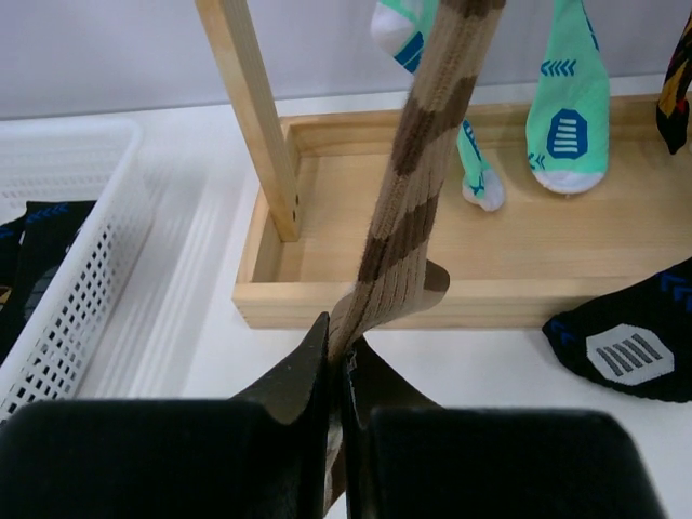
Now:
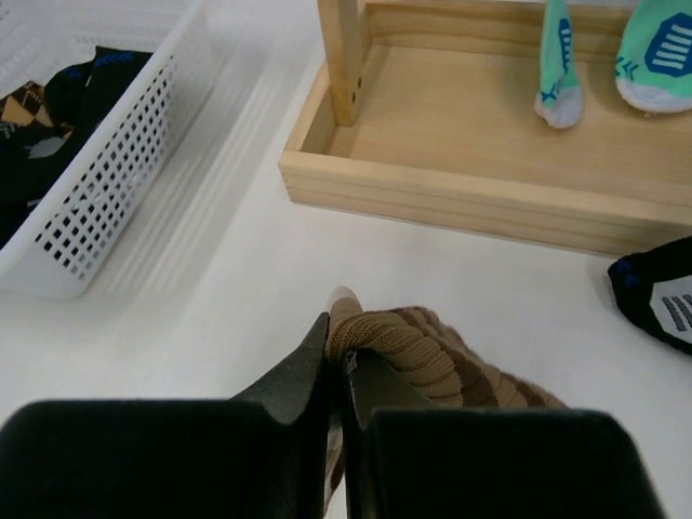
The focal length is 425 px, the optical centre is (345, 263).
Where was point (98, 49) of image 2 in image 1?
[30, 204]
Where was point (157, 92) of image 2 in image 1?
[98, 244]
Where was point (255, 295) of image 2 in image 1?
hidden
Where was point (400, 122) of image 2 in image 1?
[342, 229]
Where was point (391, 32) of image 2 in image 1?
[318, 146]
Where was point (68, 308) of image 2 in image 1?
hidden
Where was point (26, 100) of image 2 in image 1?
out of view
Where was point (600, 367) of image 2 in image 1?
hidden
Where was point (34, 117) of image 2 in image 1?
out of view
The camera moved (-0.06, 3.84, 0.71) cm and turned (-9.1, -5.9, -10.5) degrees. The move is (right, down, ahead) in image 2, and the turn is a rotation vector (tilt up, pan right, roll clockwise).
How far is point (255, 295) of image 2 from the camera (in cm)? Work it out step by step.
In image 1: hidden, so can't triangulate
Depth by eye ≈ 33.5 cm
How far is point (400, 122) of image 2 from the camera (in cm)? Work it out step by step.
In image 1: (342, 229)
Lens distortion: small
Without the rotation = (342, 229) rotated by (9.1, 5.9, 10.5) degrees = (399, 164)
Parallax in y = 164 - 122 = 42 px
Pixels from centre = 164 - 263 = -99 px
Depth = (focal length * move down - pixels from centre * move ahead) / parallax = (425 * 3.84 - (-99) * 0.71) / 42 = (1632 - (-70.29)) / 42 = 1702.29 / 42 = 40.5 cm
